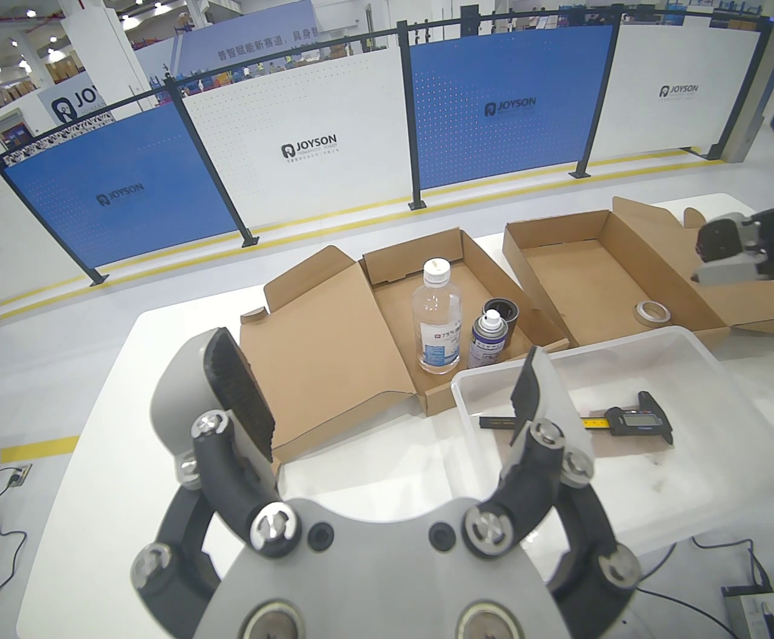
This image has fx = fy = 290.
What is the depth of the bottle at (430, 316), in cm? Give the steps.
Physical size ≈ 6.0 cm
Endpoints: (414, 318), (461, 313)
Size in the image = √((461 − 414)² + (318 − 313)²) = 47 px
Depth = focal length × physical size / size in the image = 290 × 6.0 / 47 = 37.0 cm
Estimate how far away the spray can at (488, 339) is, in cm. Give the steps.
Physical size ≈ 4.0 cm
Endpoints: (472, 337), (504, 342)
Size in the image = √((504 − 472)² + (342 − 337)²) = 32 px
Depth = focal length × physical size / size in the image = 290 × 4.0 / 32 = 36.2 cm
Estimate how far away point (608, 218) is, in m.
0.56
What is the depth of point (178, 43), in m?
1.63
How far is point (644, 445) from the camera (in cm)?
33.9
